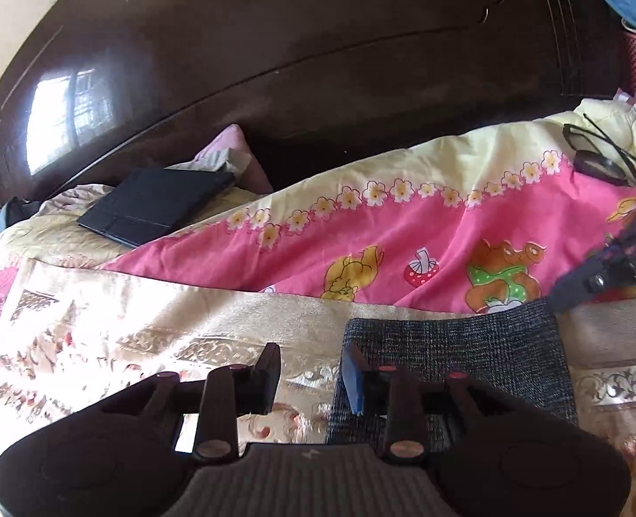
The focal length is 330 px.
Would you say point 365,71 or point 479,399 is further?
point 365,71

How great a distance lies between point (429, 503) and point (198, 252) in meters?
0.29

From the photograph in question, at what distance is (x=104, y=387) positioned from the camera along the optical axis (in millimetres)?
270

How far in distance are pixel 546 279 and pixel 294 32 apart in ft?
1.38

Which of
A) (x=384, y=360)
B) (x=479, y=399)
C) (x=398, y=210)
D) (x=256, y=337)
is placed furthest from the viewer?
(x=398, y=210)

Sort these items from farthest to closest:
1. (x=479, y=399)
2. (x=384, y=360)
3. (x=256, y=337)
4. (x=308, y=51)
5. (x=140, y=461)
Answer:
(x=308, y=51) → (x=256, y=337) → (x=384, y=360) → (x=479, y=399) → (x=140, y=461)

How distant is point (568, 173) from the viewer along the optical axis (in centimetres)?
23.1

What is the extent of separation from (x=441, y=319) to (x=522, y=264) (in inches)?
3.16

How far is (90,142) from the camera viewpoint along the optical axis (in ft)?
1.73

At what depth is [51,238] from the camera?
0.39m

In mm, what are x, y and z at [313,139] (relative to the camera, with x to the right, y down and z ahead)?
(-6, -184, 483)

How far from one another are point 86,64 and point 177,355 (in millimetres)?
568

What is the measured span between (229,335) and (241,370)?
16.7 centimetres

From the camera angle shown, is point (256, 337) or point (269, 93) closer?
point (256, 337)

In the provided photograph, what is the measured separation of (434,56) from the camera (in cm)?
37.4

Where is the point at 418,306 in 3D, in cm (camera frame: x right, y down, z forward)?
(7.3, 3.4, 22.9)

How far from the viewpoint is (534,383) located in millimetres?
151

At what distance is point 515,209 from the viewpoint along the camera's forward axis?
248mm

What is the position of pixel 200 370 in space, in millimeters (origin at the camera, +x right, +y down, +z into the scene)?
(-94, 89, 241)

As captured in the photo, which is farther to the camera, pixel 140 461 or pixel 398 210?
pixel 398 210

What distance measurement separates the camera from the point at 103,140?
0.52m

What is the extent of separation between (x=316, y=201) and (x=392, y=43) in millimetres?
271

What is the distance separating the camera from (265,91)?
44.1cm
